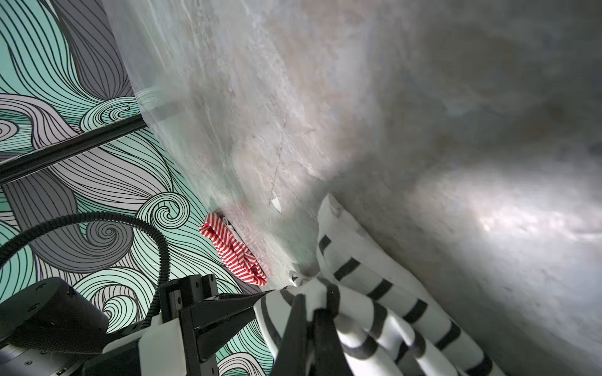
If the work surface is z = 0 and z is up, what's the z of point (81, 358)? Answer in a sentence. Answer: Its height is 18.7 cm.
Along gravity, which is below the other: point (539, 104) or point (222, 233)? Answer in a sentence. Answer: It's point (539, 104).
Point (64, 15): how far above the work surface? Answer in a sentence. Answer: It's 3.8 cm up.
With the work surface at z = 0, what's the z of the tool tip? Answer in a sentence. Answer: The drop is 5.2 cm.
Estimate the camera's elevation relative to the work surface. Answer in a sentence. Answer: The camera is at 7.1 cm.
